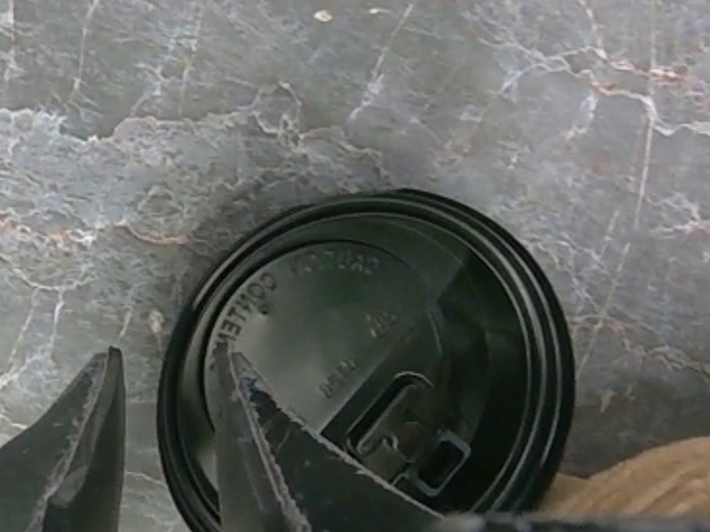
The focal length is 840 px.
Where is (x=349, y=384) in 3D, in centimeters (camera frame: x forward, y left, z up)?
(19.4, 0.2, -2.7)

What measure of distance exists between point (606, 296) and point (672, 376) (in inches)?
1.23

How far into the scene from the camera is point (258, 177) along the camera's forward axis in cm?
18.2

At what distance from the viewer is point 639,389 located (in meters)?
0.233

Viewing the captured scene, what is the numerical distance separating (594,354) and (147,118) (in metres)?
0.127

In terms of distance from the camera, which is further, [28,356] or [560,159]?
[560,159]

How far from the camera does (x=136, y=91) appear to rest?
168 millimetres

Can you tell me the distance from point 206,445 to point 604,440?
0.353 feet

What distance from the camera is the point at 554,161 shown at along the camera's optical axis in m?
0.211

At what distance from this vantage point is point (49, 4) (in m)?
0.158

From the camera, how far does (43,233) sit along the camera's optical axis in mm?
165

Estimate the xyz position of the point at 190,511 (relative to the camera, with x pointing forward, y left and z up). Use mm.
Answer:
(181, 36, -54)

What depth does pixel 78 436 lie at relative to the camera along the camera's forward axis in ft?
0.315

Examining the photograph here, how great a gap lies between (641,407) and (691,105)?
76mm

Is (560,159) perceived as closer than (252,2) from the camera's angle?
No

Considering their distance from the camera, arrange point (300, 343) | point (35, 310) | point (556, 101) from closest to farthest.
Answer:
point (35, 310), point (300, 343), point (556, 101)

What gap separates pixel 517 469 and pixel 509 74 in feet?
0.295

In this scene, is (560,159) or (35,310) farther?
(560,159)

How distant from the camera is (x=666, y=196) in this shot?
0.740 feet

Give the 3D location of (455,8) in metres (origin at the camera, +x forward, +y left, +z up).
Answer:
(0.194, -0.021, 0.057)

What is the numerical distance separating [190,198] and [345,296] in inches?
1.62

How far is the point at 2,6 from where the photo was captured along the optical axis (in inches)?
6.07

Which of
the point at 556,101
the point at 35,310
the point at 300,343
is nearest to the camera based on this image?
the point at 35,310
